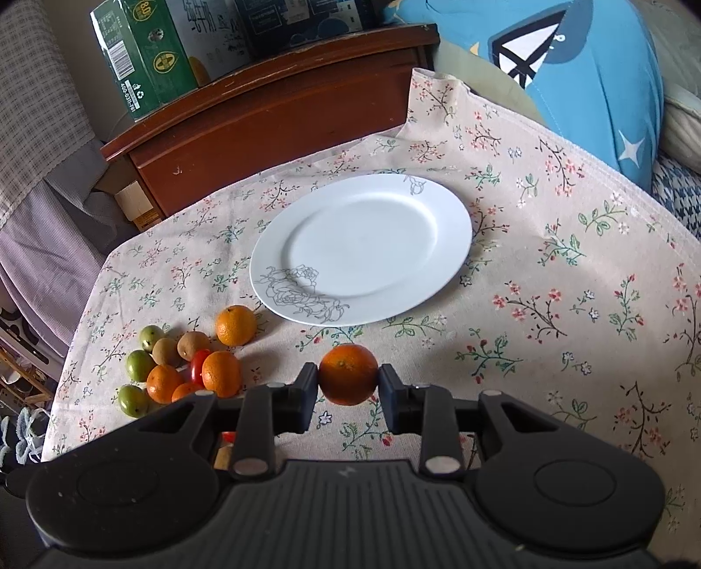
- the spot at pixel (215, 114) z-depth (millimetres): 361
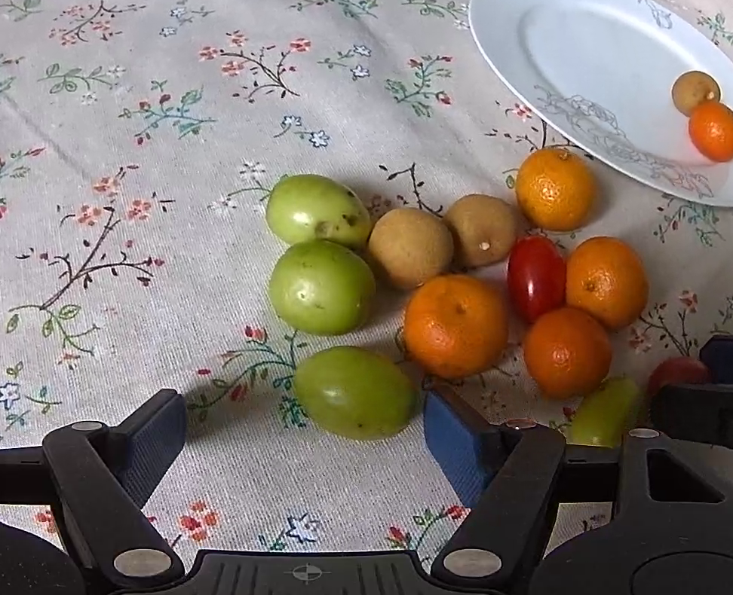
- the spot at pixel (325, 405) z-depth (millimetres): 154
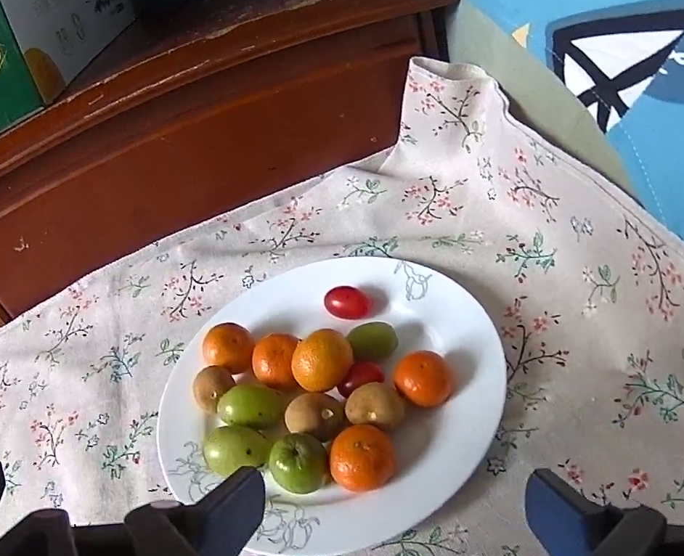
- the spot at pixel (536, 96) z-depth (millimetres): 304
